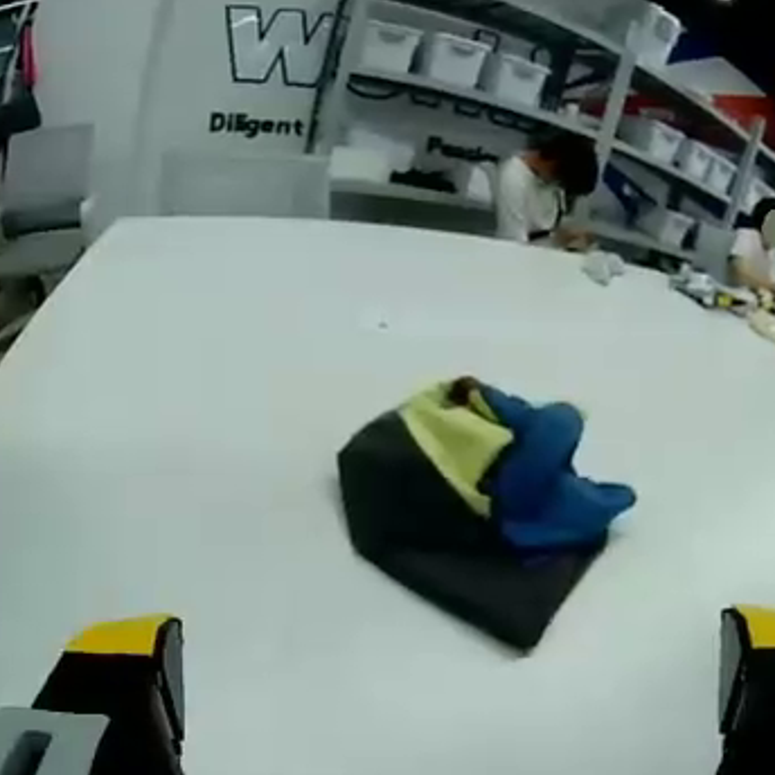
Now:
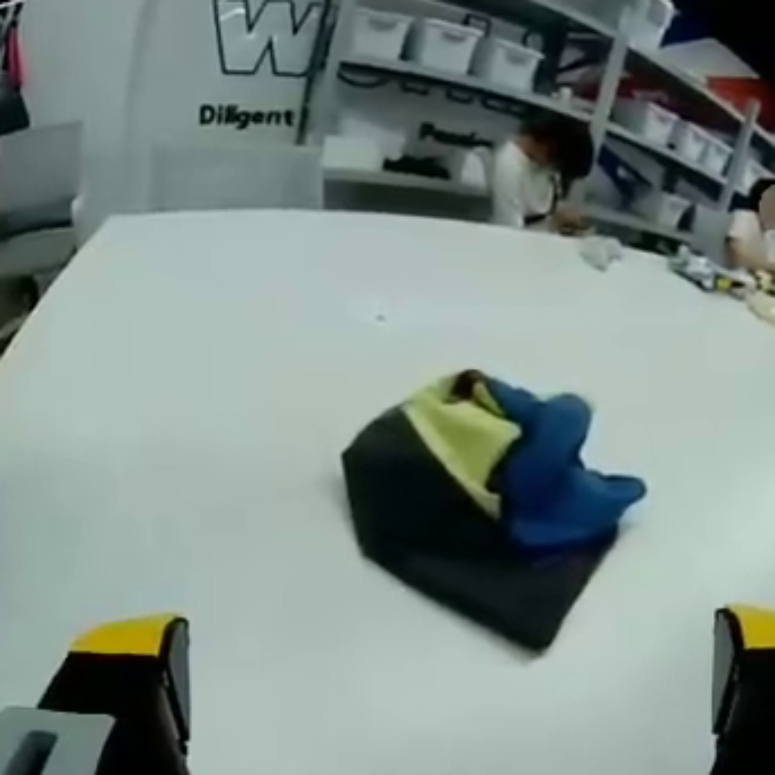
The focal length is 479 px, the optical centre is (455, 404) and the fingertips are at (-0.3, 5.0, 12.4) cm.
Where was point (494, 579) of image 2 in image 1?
[485, 580]
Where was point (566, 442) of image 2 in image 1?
[558, 448]
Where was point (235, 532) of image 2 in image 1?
[232, 529]
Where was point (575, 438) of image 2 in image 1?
[567, 444]
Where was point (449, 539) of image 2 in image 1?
[441, 540]
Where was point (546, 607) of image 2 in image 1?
[534, 608]
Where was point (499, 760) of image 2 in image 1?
[485, 757]
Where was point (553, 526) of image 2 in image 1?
[543, 528]
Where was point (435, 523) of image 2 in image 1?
[428, 524]
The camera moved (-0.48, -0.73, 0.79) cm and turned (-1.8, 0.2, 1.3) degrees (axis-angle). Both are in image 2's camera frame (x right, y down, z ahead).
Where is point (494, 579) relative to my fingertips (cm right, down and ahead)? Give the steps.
Same point in image 1: (485, 580)
Lens distortion: small
With the camera's turn undone = (485, 580) rotated by (1.8, -0.2, -1.3) degrees = (487, 562)
Shift in y = 562 - 579 = -17 px
Pixels from centre = 562 - 404 = 158 px
Depth = (focal length · move down - pixels from centre · move ahead) / shift = (479 · (-0.73) - 158 · 0.79) / (-17) = (-349.67 - 124.82) / (-17) = -474.49 / (-17) = 27.9 cm
Right of the camera ≈ 2.4 cm
Down from the camera ≈ 10.7 cm
From the fingertips = (right, down, depth) - fingertips = (2.4, 10.7, 27.9) - (-0.3, 5.0, 12.4) = (2.7, 5.7, 15.5) cm
Between the fingers? no
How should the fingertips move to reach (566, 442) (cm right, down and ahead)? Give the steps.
Same point in image 1: (558, 448)
Lens distortion: too large to triangulate
Estimated depth ≈ 33.8 cm
Right of the camera ≈ 8.0 cm
Down from the camera ≈ 2.8 cm
From the fingertips = (right, down, depth) - fingertips = (8.0, 2.8, 33.8) - (-0.3, 5.0, 12.4) = (8.3, -2.2, 21.4) cm
Between the fingers? no
